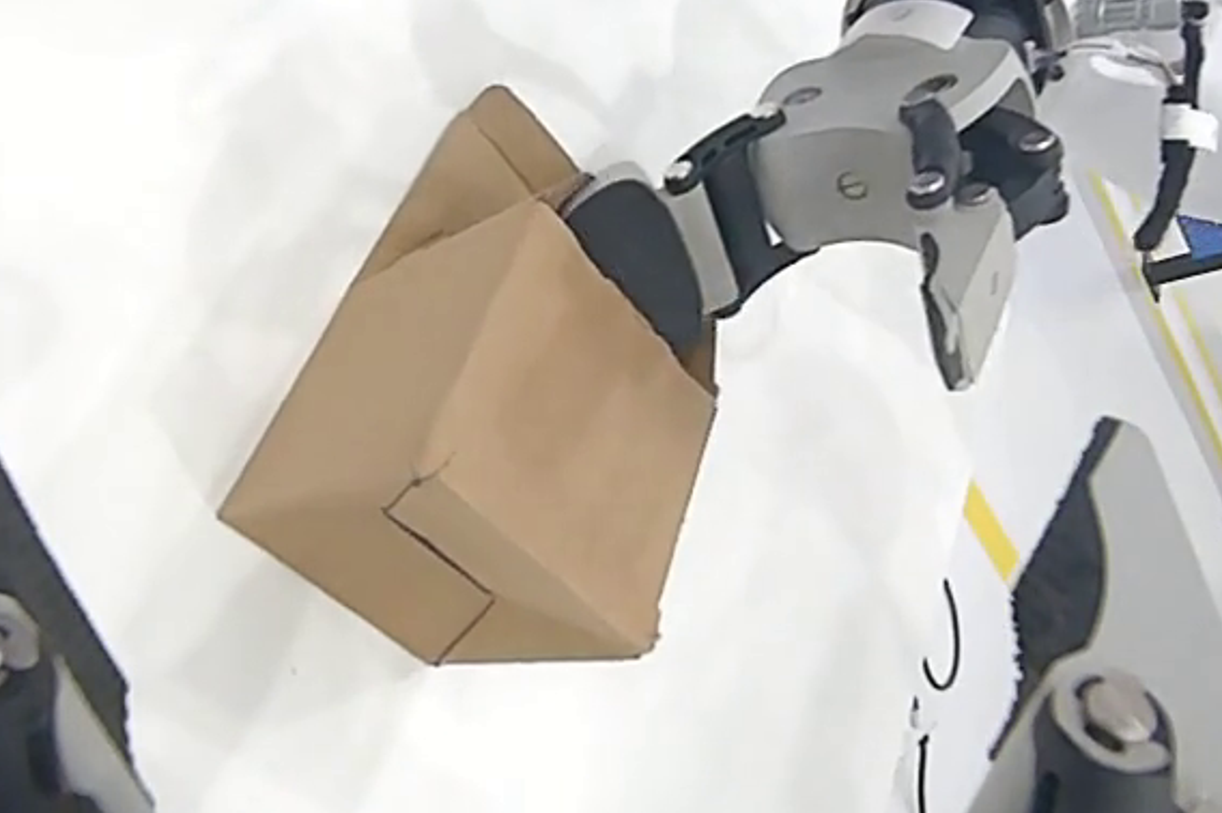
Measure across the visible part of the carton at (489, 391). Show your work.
Physical size ≈ 10.9 cm
Opposite edges: (340, 301), (685, 511)
Apparent size = √((685 − 340)² + (511 − 301)²) = 404 px
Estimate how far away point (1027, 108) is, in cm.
28.2
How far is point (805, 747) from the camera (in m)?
0.435
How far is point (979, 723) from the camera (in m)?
1.829
